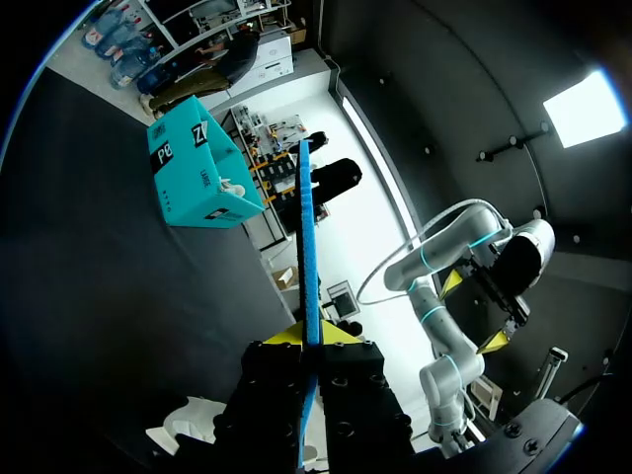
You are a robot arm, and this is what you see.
What distance is there between the insole @ [309, 238] and pixel [377, 315]?
A: 1.87 m B: 3.69 m
B
So is the insole @ [309, 238] further from the camera than 0.2 m, would you say?
A: Yes B: No
B
How much is the distance from pixel [409, 346] to pixel [332, 302]?
A: 1.93 m B: 5.95 m C: 1.10 m D: 3.39 m
A
Pixel [409, 346] is how far from the camera?
A: 3.40 m B: 5.41 m
A
Along the viewing direction, how far away is pixel [178, 324]?
A: 0.13 m B: 0.28 m
B
Assess if pixel [169, 232] is at a larger distance from the camera than pixel [377, 315].
A: No B: Yes
A
Quick one: pixel [332, 302] or pixel [423, 300], which is farther out from the camera?
A: pixel [332, 302] B: pixel [423, 300]
A
